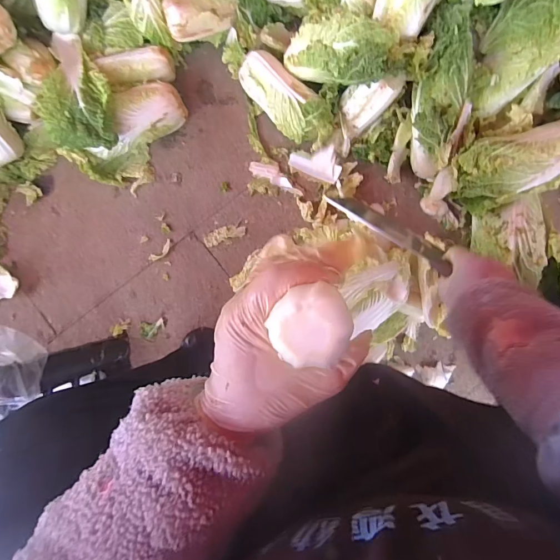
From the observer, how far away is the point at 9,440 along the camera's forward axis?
0.340 m

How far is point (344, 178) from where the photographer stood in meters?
0.721

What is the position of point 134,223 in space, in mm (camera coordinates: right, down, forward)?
(-265, -111, 733)

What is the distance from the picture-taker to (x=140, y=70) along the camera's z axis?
68.2 cm

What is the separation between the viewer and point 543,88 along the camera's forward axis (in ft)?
1.894

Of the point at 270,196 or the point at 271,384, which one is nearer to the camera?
the point at 271,384

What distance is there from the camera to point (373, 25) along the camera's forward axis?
0.517m

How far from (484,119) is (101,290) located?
76.0cm

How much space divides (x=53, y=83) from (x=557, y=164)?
0.852 meters

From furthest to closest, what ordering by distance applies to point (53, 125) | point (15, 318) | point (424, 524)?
point (15, 318), point (53, 125), point (424, 524)

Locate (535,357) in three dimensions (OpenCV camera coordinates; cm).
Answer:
(22.6, 6.7, 32.4)

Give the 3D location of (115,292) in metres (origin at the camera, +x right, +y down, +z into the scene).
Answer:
(-0.298, 0.017, 0.754)

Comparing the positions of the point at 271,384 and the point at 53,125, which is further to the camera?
the point at 53,125

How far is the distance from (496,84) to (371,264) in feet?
1.177

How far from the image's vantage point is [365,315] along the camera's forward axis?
680 mm

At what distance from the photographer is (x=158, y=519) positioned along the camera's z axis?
8.86 inches

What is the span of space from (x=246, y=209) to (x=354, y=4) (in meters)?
0.403

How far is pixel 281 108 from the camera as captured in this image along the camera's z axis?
654 mm

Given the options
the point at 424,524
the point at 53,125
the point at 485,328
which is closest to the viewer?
the point at 424,524

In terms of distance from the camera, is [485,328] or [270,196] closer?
[485,328]

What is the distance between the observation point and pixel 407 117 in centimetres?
61.9

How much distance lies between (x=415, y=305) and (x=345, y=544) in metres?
0.533

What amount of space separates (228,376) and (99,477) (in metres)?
0.095
